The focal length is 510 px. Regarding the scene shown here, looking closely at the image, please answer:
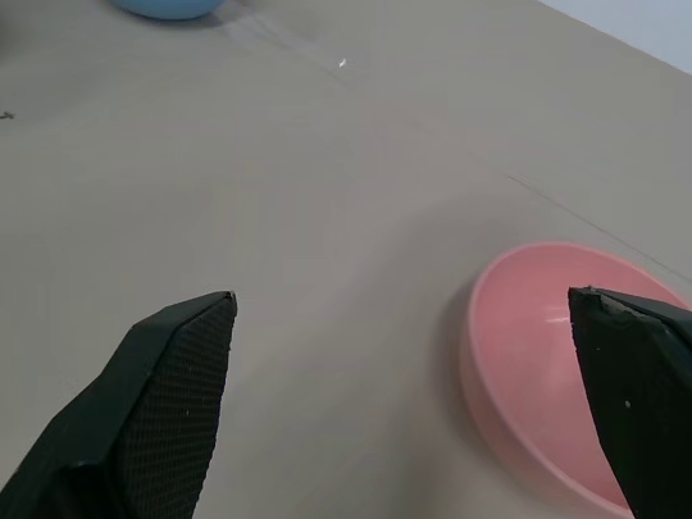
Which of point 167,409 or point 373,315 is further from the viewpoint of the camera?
point 373,315

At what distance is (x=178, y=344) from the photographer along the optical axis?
0.247 feet

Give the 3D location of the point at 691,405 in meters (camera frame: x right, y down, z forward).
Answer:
(0.044, 0.019, 0.063)

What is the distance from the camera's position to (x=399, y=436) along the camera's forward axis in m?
0.22

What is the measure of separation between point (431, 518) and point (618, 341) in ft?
0.49

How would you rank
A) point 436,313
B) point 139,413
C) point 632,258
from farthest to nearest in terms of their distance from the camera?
point 632,258
point 436,313
point 139,413

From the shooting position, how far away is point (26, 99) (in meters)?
0.30

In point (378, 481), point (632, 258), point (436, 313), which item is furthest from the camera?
point (632, 258)

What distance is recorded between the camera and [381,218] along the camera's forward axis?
0.31m

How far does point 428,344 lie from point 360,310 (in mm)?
38

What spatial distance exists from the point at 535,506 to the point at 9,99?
0.35 m

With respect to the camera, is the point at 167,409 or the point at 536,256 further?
the point at 536,256

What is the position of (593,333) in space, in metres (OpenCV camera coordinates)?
(0.044, 0.013, 0.089)

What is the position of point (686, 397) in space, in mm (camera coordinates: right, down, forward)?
(44, 18, 64)

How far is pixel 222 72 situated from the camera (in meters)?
0.37

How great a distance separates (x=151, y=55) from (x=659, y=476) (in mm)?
387

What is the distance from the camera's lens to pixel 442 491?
0.679ft

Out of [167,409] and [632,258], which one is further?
[632,258]

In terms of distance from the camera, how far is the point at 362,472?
0.669ft

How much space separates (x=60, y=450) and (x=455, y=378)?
0.21 m

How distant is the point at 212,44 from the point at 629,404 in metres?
0.39

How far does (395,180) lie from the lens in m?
0.33

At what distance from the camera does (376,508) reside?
196 mm
